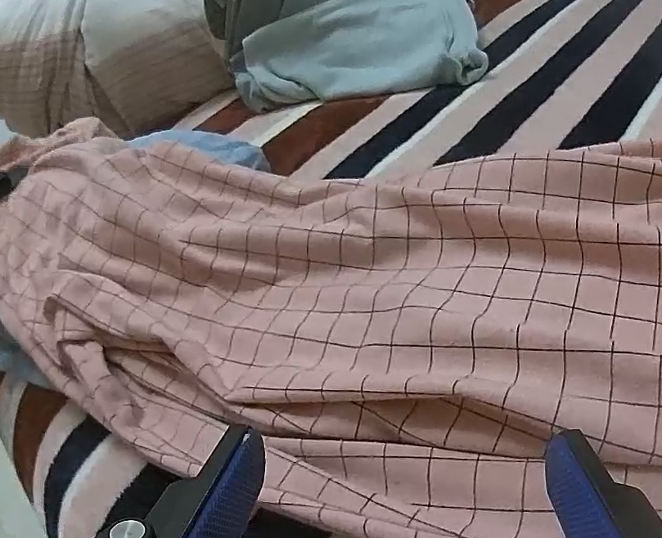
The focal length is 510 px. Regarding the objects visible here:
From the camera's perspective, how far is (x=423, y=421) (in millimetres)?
162

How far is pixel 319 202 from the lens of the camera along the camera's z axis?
249mm

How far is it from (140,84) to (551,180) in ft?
1.714

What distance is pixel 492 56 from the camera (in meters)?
0.392

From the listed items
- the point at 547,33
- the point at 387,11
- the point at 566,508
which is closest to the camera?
the point at 566,508

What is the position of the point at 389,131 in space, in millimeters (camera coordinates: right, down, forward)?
(41, -101, 356)

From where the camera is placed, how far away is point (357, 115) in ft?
1.305

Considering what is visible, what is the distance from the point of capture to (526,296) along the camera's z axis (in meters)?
0.177

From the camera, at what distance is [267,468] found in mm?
170

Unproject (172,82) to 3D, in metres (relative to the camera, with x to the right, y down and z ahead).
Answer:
(-0.195, -0.224, 0.557)

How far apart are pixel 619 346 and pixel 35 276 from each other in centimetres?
28.6

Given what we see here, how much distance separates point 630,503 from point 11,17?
757 mm

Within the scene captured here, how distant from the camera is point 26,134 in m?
0.605

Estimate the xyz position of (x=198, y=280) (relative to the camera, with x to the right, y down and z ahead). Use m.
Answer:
(-0.066, 0.005, 0.244)

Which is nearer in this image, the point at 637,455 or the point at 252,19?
the point at 637,455

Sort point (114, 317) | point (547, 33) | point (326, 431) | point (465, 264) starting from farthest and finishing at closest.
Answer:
point (547, 33) → point (114, 317) → point (465, 264) → point (326, 431)

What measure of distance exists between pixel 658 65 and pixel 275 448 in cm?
36.1

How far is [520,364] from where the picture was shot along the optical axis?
0.155 metres

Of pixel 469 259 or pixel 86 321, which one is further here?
pixel 86 321

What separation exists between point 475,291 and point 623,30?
0.342m

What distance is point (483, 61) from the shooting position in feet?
1.188

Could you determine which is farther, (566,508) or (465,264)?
(465,264)

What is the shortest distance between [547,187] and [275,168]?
22.8 centimetres
